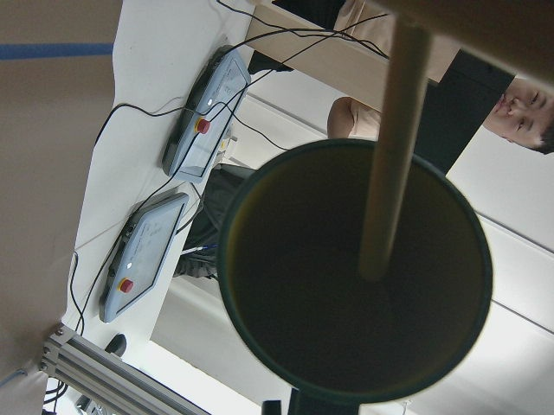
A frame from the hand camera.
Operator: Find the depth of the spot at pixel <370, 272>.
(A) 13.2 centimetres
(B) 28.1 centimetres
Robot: A
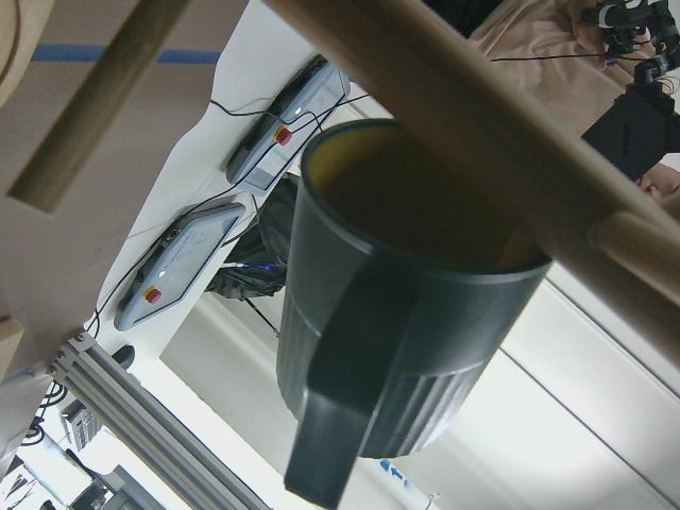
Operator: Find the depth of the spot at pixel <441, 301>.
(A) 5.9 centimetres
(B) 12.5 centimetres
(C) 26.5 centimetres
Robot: B
